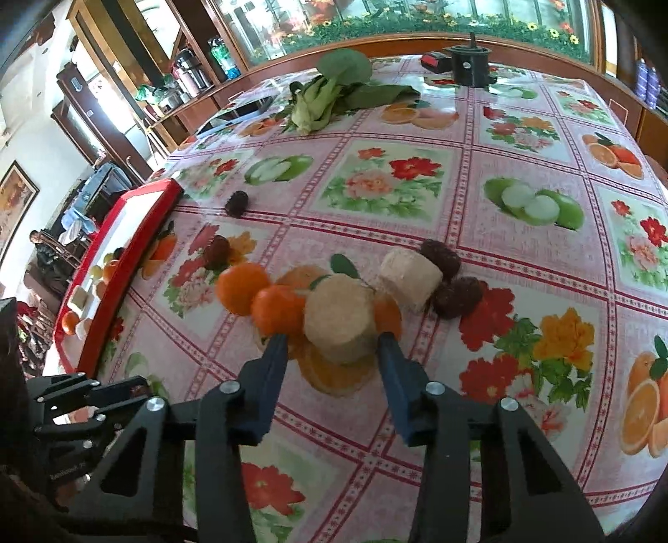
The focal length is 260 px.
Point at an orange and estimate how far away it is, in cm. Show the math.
Position in the image: (237, 285)
Edges: (226, 308), (255, 263)
Apparent size = √((255 − 226)² + (308 − 263)²) = 54 px
Real size ≈ 3.1 cm
Distance = focal length × real size / apparent size = 260 × 3.1 / 54 = 14.9 cm
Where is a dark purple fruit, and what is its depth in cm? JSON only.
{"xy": [432, 249], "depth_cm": 12.6}
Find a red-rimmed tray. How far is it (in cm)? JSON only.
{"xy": [133, 221], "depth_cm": 32.5}
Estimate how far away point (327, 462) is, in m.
0.10
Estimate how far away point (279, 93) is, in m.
0.42
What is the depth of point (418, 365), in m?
0.09
